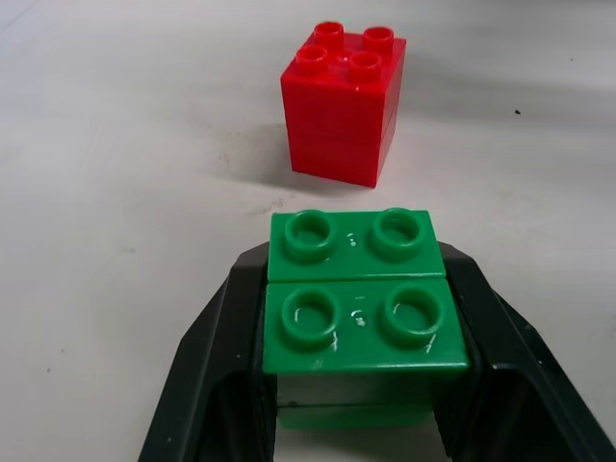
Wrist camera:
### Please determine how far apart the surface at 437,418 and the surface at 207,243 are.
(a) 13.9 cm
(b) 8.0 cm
(b) 8.0 cm

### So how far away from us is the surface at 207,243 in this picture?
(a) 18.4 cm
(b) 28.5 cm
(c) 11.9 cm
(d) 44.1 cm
(c) 11.9 cm

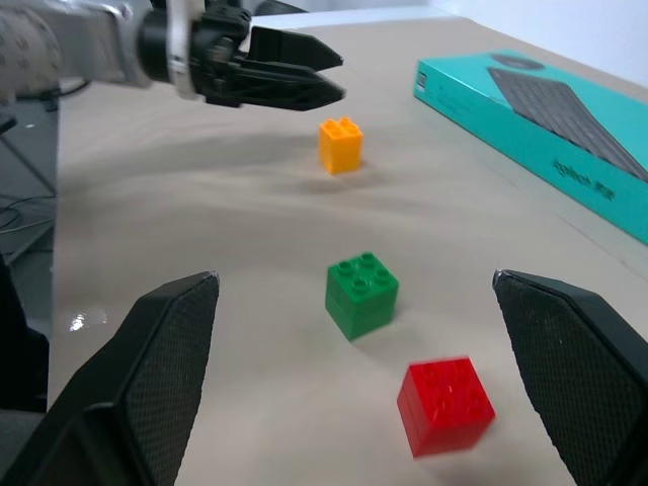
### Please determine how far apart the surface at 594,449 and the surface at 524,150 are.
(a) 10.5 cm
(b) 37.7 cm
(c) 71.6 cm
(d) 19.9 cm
(b) 37.7 cm

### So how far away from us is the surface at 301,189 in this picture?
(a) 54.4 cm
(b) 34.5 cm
(b) 34.5 cm

